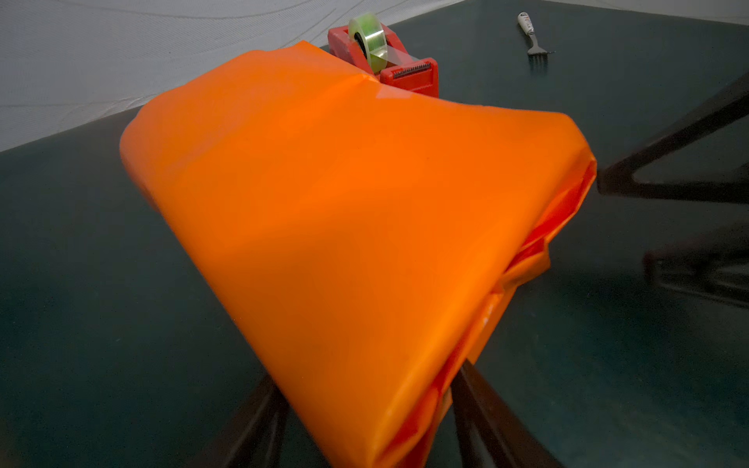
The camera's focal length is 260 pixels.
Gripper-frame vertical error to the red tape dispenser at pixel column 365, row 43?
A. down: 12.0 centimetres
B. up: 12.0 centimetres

B

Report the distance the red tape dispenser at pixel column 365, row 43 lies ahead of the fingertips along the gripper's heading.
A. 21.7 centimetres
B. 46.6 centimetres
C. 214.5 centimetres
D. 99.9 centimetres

A

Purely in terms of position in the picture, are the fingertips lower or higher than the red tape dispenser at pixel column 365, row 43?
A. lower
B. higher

A

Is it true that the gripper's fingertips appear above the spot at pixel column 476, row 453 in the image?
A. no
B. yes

B

